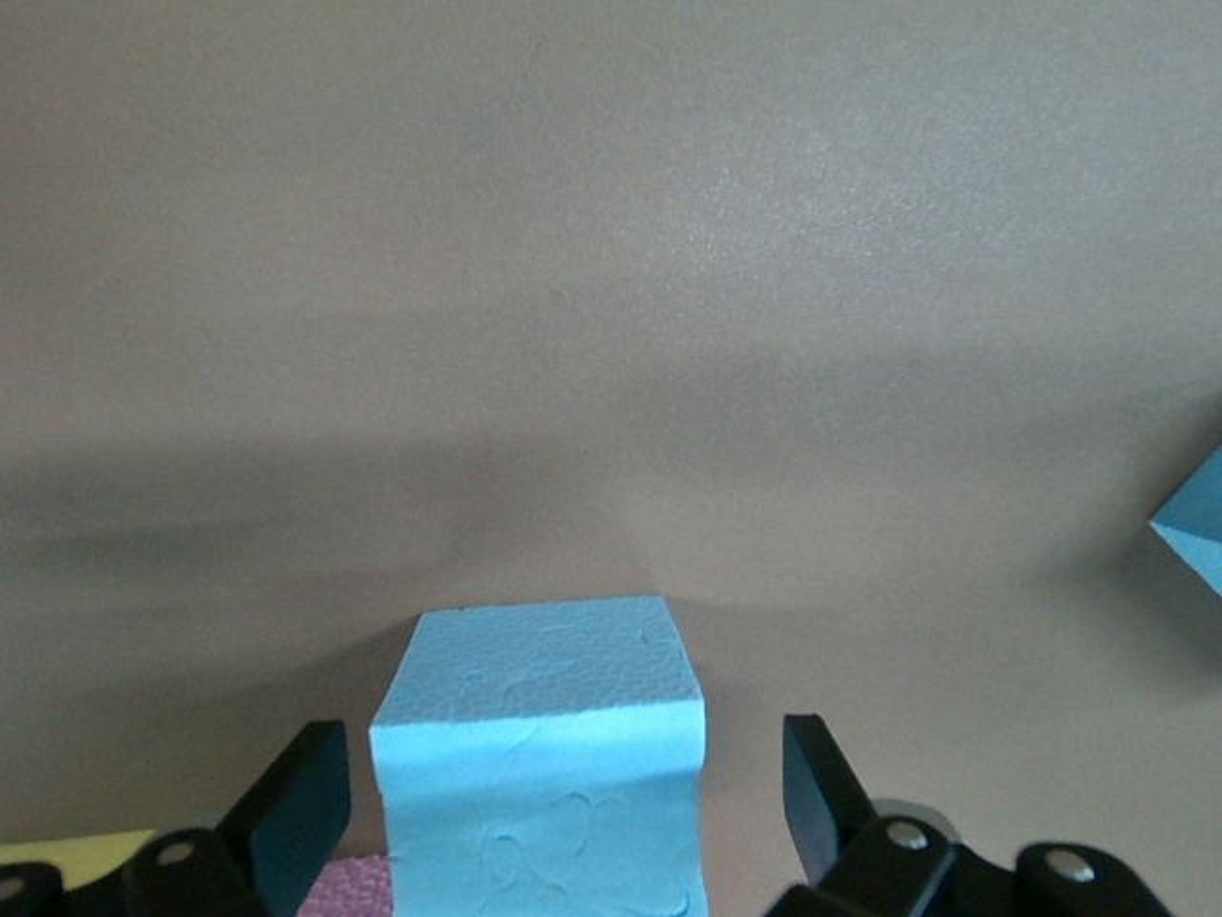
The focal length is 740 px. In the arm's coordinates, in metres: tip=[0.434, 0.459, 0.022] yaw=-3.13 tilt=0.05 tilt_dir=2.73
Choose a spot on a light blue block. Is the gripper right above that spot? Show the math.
Light blue block: at (537, 734)
Going straight down, the gripper lands at: (566, 730)
Offset right in the image: about -0.005 m
Offset up in the image: about 0.016 m
Image right, in the arm's axes = (cos(yaw), sin(yaw)) = (cos(-3.13), sin(-3.13)) = (-1.000, -0.012)
Image up, in the arm's axes = (-sin(yaw), cos(yaw)) = (0.012, -1.000)
Move = offset right * image right + offset up * image up = -0.005 * (-1.000, -0.012) + 0.016 * (0.012, -1.000) = (0.005, -0.016) m
New position = tip + move = (0.434, 0.459) + (0.005, -0.016) = (0.439, 0.443) m
Distance to move = sqrt(0.005^2 + (-0.016)^2) = 0.017 m
Lined up (within 0.02 m)? 0.017 < 0.02, so yes
